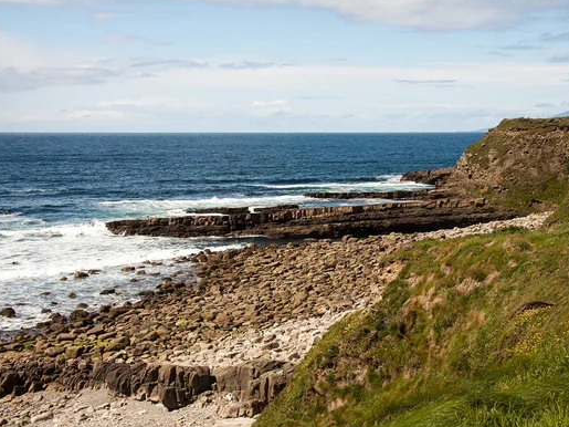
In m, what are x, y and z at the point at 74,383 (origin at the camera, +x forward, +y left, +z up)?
(25.49, 8.76, -7.08)

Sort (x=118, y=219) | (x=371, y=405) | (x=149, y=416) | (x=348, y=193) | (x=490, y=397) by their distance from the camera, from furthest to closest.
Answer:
(x=348, y=193) > (x=118, y=219) > (x=149, y=416) > (x=371, y=405) > (x=490, y=397)

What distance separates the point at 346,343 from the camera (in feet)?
64.0

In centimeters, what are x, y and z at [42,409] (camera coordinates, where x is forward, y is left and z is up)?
(2354, 933, -756)

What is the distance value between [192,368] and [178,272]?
19.8 meters

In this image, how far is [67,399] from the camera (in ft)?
79.9

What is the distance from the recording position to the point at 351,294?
3431cm

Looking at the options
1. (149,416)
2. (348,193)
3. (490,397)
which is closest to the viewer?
(490,397)

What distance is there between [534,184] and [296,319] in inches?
1643

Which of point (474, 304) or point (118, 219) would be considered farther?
point (118, 219)

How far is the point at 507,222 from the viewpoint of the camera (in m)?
52.2

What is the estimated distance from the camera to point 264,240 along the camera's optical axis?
54.5 metres

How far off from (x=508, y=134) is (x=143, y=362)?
60.3 metres

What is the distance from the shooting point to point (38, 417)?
22756 millimetres

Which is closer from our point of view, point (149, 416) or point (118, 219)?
point (149, 416)

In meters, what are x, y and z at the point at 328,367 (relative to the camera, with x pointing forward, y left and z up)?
(18.92, -1.37, -4.79)

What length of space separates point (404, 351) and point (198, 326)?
15.0m

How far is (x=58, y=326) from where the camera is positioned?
106ft

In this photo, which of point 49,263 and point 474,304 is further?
point 49,263

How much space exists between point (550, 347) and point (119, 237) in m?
46.5

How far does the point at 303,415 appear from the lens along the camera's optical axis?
59.0 feet

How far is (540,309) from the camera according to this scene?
53.7 ft

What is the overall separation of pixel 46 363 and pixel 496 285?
1925 centimetres
